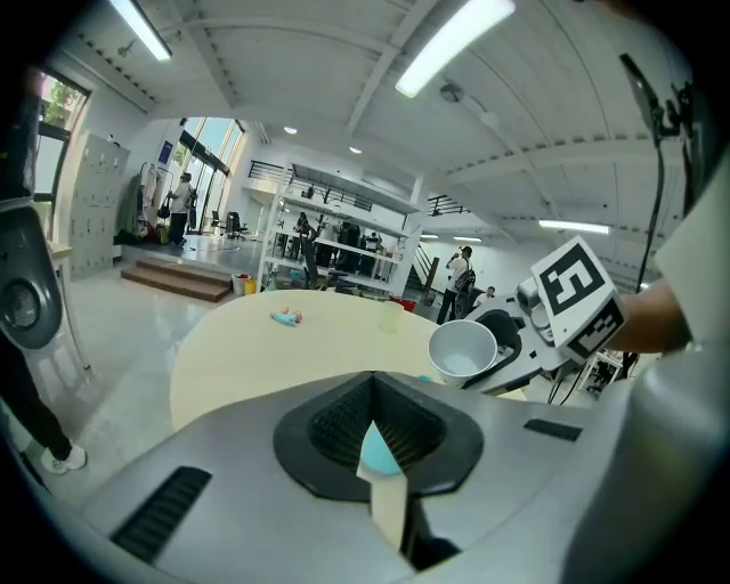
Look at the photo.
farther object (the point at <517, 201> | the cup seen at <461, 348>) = The point at <517, 201>
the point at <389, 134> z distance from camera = 2.07 m
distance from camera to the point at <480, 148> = 1.71 m
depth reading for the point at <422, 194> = 2.70 m
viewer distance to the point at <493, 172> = 1.87 m
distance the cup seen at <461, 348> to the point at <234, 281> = 2.72 m
